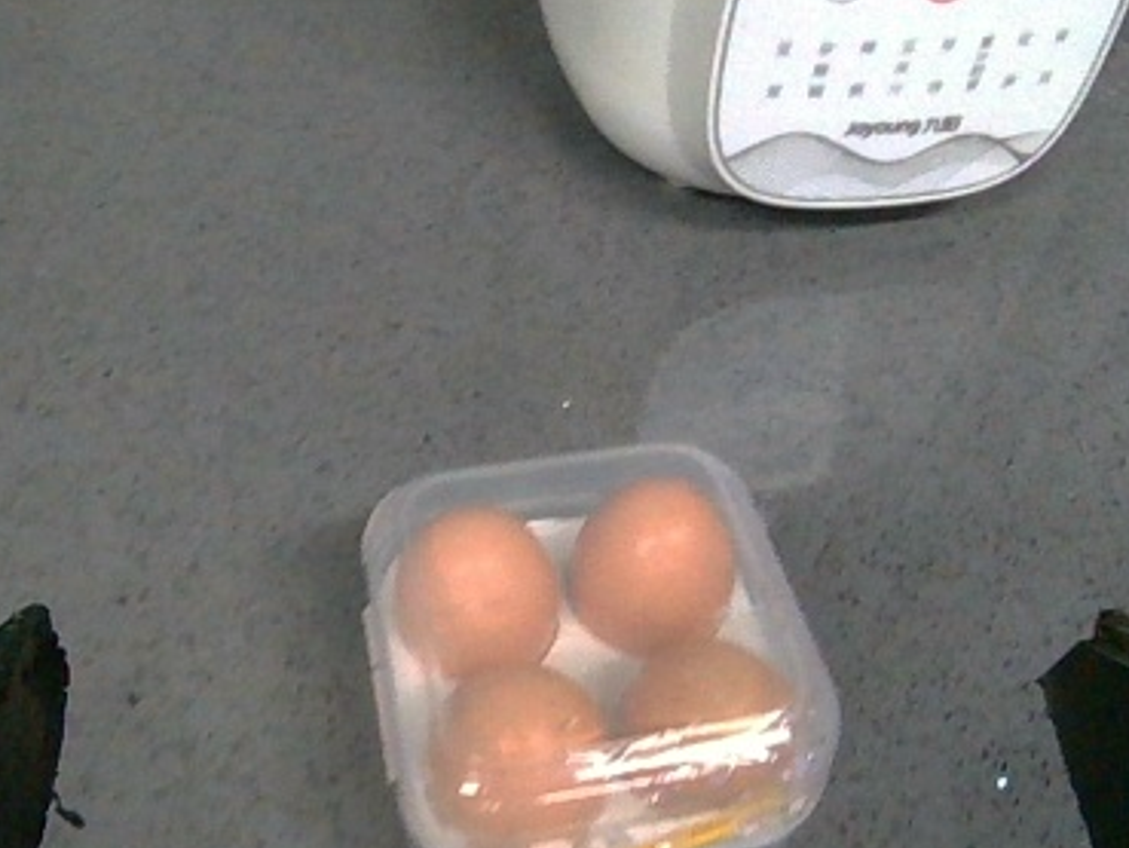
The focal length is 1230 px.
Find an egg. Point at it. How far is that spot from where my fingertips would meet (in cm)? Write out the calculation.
Where the fingertips would meet: at (558, 655), depth ~ 10.2 cm
Egg: at (653, 570), depth ~ 30.0 cm
Ahead = object depth - fingertip depth = 30.0 - 10.2 = 19.8 cm
Right of the fingertips ~ 4.1 cm
Down from the fingertips ~ 2.1 cm
Total distance = sqrt(ahead**2 + right**2 + down**2) = sqrt(19.8**2 + 4.1**2 + 2.1**2) = 20.3 cm
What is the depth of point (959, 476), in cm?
40.3
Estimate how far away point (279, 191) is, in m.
0.51
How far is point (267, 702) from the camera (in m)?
0.33
